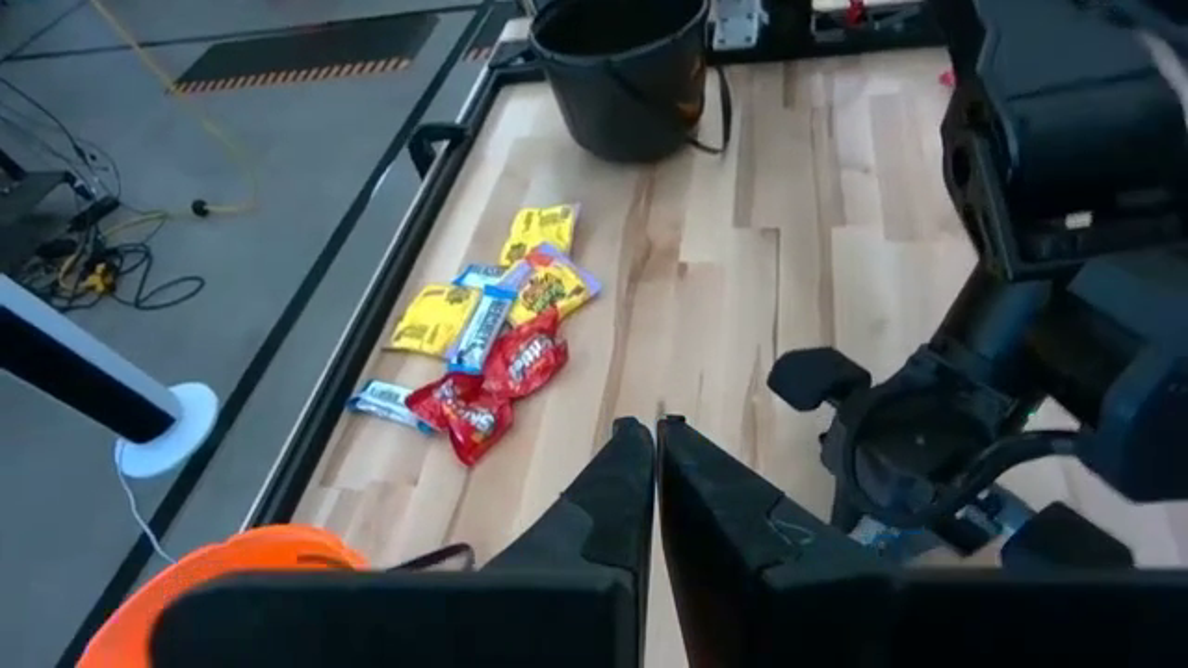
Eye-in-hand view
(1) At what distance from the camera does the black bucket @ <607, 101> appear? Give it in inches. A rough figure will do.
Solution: 22 inches from the camera.
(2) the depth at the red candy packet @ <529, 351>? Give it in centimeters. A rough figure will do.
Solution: The camera is 50 centimeters from the red candy packet @ <529, 351>.
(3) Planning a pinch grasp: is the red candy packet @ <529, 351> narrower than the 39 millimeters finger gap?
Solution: no
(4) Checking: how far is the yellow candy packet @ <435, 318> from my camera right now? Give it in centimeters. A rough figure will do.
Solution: About 55 centimeters from the camera.
